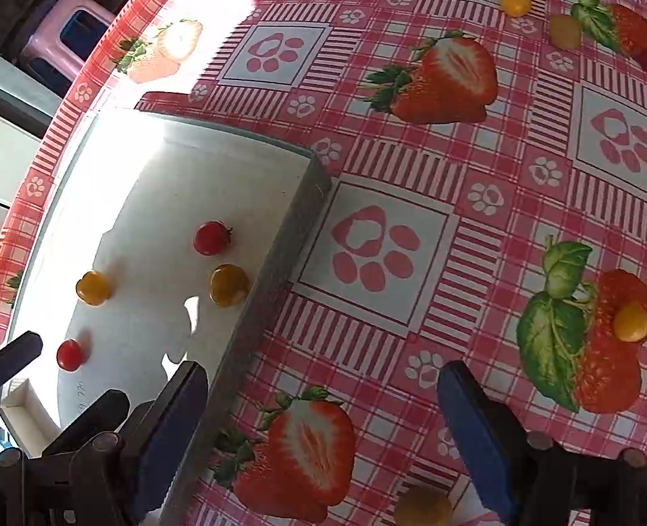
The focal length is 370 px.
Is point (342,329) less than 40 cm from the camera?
yes
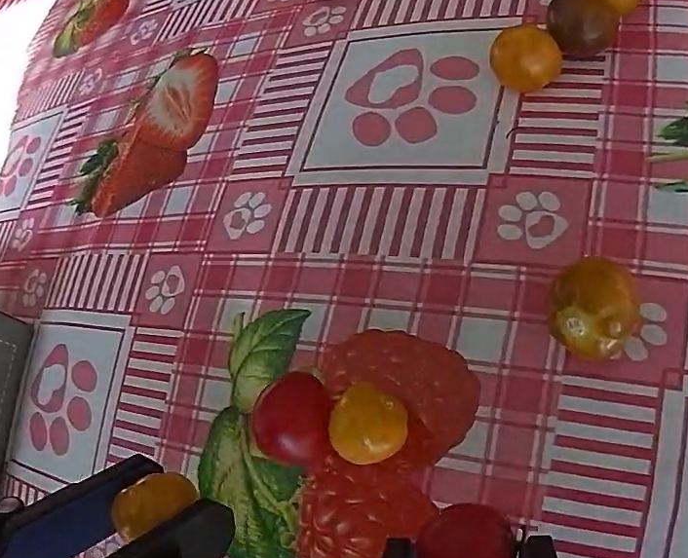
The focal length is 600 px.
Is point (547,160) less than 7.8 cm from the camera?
no
